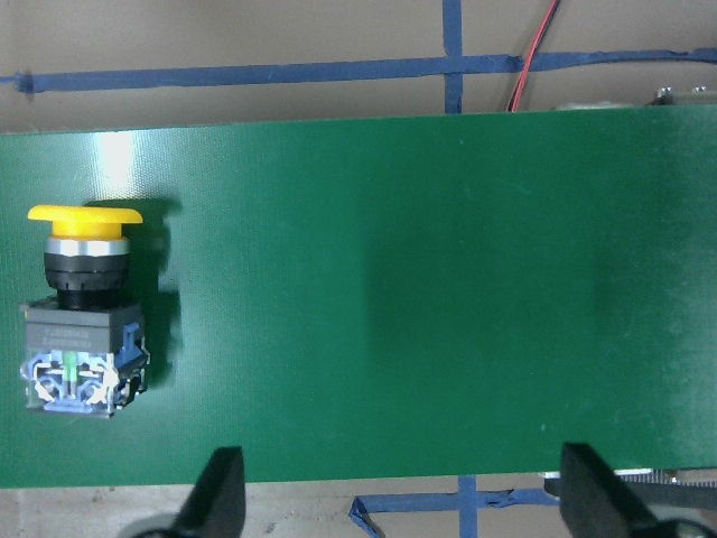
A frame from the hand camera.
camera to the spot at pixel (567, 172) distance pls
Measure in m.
Roughly 0.216 metres from the viewpoint.

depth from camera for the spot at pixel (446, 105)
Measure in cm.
It's roughly 28.6 centimetres from the lens.

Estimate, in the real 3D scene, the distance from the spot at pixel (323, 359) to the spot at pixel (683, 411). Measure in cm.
approx 15.3 centimetres

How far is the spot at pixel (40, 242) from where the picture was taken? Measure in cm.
Close to 22.2 centimetres.

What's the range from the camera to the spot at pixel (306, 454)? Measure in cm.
Estimated at 22.0 centimetres.

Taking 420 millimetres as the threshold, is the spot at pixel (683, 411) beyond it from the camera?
no

